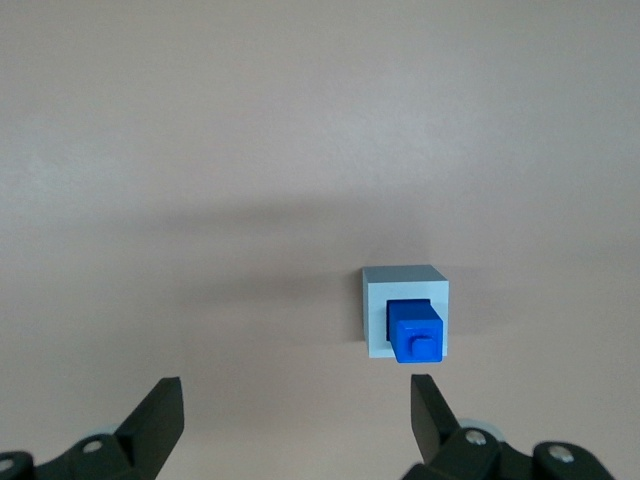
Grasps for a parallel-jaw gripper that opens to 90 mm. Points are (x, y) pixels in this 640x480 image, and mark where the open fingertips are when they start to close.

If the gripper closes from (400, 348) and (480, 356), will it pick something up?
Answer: No

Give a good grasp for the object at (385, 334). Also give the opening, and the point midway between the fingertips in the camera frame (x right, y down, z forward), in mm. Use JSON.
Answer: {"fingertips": [[382, 360], [453, 328]], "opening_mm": 82, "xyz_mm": [98, 109, 404]}

